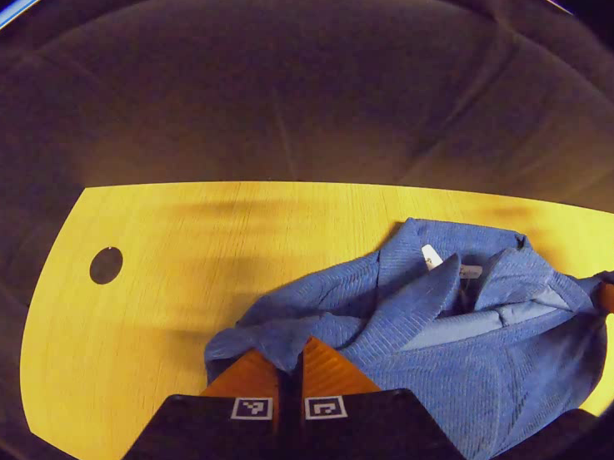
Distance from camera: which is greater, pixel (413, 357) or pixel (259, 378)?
Pixel (413, 357)
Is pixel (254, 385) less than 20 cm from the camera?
Yes
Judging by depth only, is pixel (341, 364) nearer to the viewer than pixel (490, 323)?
Yes
